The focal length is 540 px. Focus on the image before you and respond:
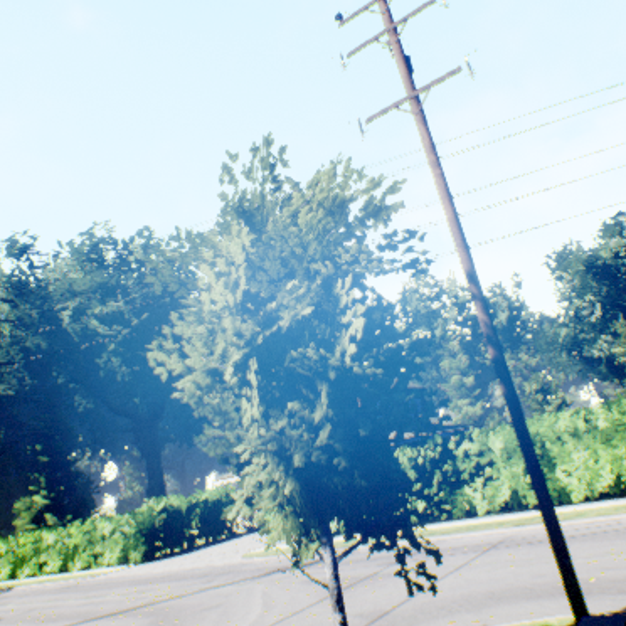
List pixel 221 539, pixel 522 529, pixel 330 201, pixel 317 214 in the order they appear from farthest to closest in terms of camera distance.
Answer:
1. pixel 221 539
2. pixel 522 529
3. pixel 330 201
4. pixel 317 214

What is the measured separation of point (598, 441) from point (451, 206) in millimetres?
14750

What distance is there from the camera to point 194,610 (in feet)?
54.0

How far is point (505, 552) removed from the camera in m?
15.2

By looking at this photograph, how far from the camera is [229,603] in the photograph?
53.5 ft

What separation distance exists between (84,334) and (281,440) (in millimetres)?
63968

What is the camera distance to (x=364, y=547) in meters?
21.3

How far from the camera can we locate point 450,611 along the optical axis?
35.9ft

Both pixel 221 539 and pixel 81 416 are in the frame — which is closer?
pixel 221 539

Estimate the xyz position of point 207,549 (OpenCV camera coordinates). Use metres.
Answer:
(-6.34, 13.97, 34.20)

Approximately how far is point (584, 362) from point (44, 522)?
6374 centimetres

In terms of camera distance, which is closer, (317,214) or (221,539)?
(317,214)

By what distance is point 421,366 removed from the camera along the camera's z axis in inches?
245

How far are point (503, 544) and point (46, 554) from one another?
112 feet

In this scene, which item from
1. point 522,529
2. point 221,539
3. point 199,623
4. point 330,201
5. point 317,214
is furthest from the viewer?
point 221,539

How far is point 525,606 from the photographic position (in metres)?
10.3

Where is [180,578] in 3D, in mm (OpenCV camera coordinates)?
(-5525, 10879, 23857)

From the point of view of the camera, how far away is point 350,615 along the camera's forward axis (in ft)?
40.2

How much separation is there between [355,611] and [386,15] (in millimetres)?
12646

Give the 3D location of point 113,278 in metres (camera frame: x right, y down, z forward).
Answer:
(-23.32, -4.36, 62.84)

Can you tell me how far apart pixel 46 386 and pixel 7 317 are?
41.4 ft

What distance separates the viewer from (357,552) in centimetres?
2072

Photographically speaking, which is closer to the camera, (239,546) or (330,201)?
(330,201)
